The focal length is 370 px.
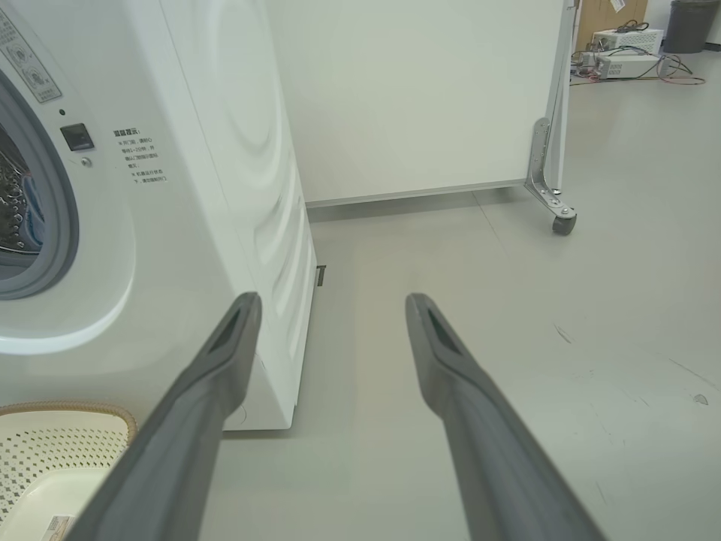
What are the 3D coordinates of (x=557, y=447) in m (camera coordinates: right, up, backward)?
(0.273, -0.246, -0.522)

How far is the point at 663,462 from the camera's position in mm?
496

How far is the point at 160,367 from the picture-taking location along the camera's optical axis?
0.440 m

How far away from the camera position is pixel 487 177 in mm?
1025

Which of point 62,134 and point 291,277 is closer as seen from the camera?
point 62,134

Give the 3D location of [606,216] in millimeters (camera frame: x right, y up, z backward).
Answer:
(614, 133, -1001)

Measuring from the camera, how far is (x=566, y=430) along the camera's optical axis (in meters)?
0.543

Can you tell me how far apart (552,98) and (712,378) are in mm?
654

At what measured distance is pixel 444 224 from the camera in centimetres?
103.8

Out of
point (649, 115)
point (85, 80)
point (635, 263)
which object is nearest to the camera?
point (85, 80)

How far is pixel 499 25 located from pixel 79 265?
0.895 m

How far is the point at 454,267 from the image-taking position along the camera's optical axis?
34.78 inches

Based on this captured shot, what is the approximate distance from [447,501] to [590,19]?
275.0 cm

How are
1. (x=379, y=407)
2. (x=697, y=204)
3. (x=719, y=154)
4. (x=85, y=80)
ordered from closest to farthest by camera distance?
(x=85, y=80) → (x=379, y=407) → (x=697, y=204) → (x=719, y=154)

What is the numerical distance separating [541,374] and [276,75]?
67.2 cm

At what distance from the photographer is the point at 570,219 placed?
0.913 meters

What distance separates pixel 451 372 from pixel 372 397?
0.551 metres

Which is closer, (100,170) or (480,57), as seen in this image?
(100,170)

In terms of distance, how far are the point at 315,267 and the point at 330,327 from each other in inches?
7.48

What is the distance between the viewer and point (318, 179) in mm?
1016

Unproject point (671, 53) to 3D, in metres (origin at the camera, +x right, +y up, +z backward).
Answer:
(1.660, 1.159, -2.161)

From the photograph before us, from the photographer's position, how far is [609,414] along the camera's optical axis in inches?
22.04

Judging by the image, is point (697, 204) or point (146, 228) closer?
point (146, 228)
